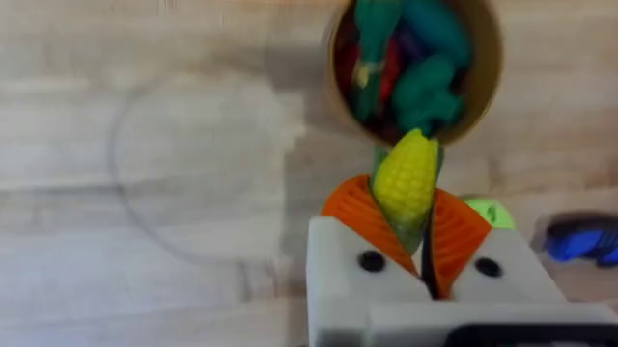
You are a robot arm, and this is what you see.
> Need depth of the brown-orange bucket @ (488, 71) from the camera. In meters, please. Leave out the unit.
0.285
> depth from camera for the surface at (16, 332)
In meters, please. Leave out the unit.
0.366
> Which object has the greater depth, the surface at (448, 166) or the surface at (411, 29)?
surface at (448, 166)
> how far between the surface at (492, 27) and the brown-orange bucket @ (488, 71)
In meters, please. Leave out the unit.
0.033
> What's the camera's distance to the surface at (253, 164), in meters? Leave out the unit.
0.366
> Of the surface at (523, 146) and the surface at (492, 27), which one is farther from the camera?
surface at (523, 146)
